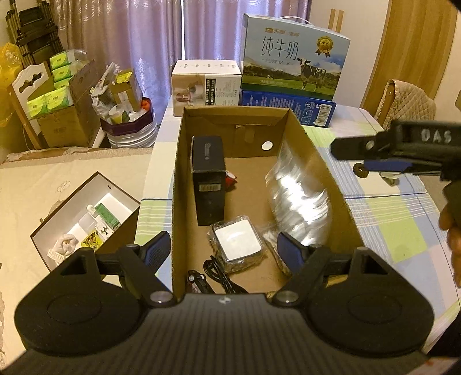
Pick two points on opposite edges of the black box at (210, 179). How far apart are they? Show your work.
Real size ~ 4.2 cm
Endpoints: (193, 181), (225, 178)
Size in pixels = sqrt((225 - 193)**2 + (181 - 178)**2) = 32 px
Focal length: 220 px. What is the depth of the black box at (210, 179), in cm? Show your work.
Depth = focal length * real size / size in pixels = 220 * 4.2 / 32 = 28.9 cm
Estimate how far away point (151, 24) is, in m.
1.118
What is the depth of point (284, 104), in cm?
55.3
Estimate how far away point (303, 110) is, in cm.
56.5
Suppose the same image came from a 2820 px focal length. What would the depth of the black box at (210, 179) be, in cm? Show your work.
Depth = focal length * real size / size in pixels = 2820 * 4.2 / 32 = 370.1 cm
